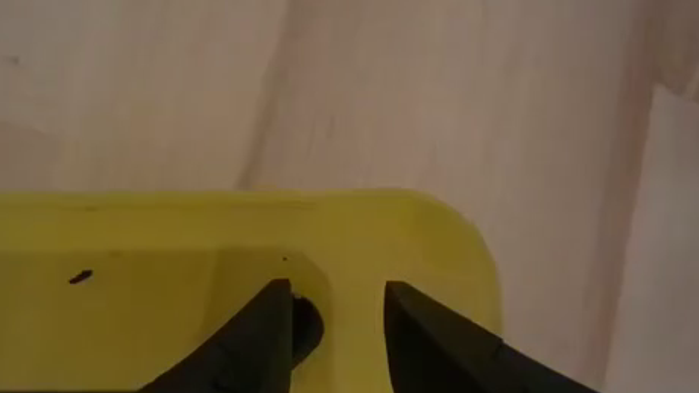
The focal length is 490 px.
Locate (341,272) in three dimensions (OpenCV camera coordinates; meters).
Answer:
(-0.003, 0.023, 0.149)

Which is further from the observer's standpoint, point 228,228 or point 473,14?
point 473,14

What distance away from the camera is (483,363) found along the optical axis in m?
0.070

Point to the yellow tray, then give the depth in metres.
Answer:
(43,273), 0.122 metres

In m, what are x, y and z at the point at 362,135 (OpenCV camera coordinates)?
(0.004, -0.019, 0.157)

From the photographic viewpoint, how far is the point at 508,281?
0.170 m

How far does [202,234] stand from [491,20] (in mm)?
122

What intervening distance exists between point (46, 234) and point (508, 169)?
0.145 m

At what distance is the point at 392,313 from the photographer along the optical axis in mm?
98

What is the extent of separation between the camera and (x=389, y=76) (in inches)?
6.39

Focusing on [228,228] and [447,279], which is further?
[447,279]

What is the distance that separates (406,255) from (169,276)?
0.072 meters

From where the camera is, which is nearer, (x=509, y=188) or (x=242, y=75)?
(x=242, y=75)

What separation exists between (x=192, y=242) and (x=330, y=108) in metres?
0.059

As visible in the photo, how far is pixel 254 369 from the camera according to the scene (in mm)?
64

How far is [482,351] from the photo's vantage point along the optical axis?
0.245 feet

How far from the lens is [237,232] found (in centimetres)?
14.0

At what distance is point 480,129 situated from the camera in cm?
17.2
